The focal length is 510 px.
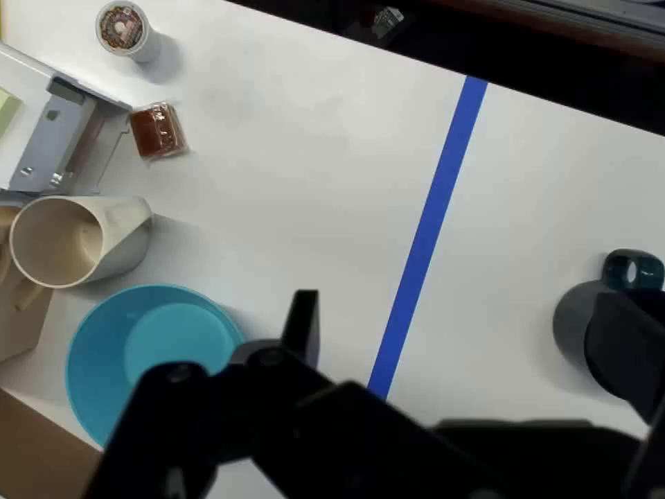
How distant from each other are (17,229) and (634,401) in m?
0.505

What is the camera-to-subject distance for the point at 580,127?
0.512 meters

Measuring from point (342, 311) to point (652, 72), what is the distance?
504 millimetres

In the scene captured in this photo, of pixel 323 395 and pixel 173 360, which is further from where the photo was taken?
pixel 173 360

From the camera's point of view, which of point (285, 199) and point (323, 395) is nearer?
point (323, 395)

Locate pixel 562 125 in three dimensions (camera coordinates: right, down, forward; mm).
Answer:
(236, -127, 513)

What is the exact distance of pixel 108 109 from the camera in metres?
0.560

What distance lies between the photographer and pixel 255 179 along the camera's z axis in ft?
1.773

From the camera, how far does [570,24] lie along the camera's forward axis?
1.681 ft

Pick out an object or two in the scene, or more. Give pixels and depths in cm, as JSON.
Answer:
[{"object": "small pod", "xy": [122, 30], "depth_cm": 51.8}, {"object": "cup", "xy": [572, 321], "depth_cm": 47.5}, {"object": "brown packet", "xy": [156, 130], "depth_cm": 54.7}]

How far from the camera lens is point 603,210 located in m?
0.514

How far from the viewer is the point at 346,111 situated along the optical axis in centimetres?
52.9

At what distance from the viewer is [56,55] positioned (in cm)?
55.6

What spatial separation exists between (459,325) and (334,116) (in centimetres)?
25.5

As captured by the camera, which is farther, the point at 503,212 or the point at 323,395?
the point at 503,212

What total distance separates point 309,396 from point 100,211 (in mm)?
428

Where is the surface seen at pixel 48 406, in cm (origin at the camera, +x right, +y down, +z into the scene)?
(-32.4, 17.9, 59.6)

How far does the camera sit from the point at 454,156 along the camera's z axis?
52.2 cm
